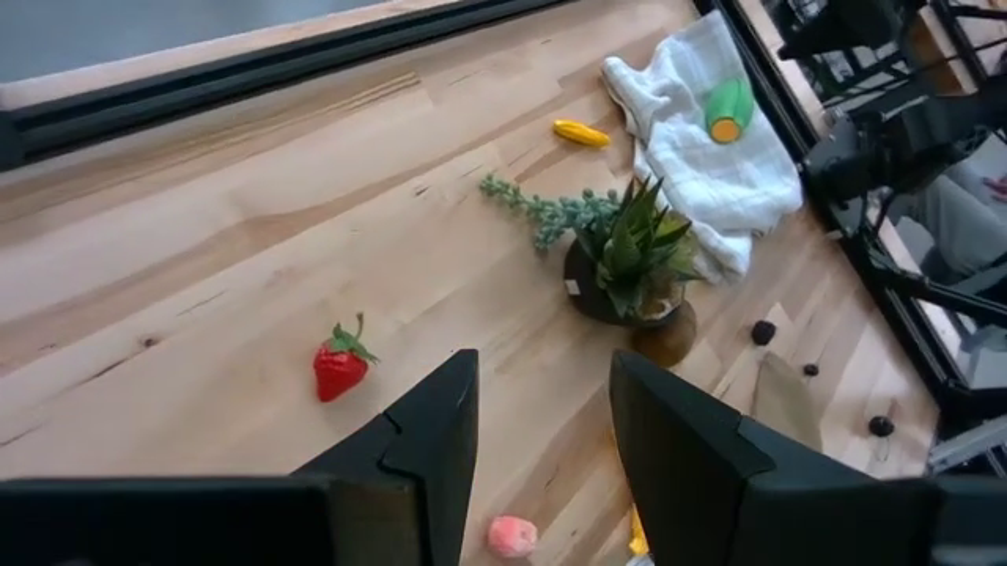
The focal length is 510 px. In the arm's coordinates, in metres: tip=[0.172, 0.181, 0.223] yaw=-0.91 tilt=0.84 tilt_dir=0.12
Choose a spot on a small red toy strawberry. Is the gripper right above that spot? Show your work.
Small red toy strawberry: pixel (343, 356)
Where the gripper would land: (328, 435)
Gap right in the picture ≈ 0.000 m
Gap up in the picture ≈ 0.043 m
Picture right, in the arm's axes = (cos(yaw), sin(yaw)) = (cos(-0.91), sin(-0.91)) = (0.614, -0.790)
Picture up, in the arm's axes = (-sin(yaw), cos(yaw)) = (0.790, 0.614)
Move = gap right × picture right + gap up × picture up = 0.000 × (0.614, -0.790) + 0.043 × (0.790, 0.614) = (0.034, 0.026) m
Goal = tip + move = (0.172, 0.181) + (0.034, 0.026) = (0.206, 0.207) m
Length of the move = √(0.034² + 0.026²) = 0.043 m
Lined up (within 0.02 m)? 0.043 ≥ 0.02, so no
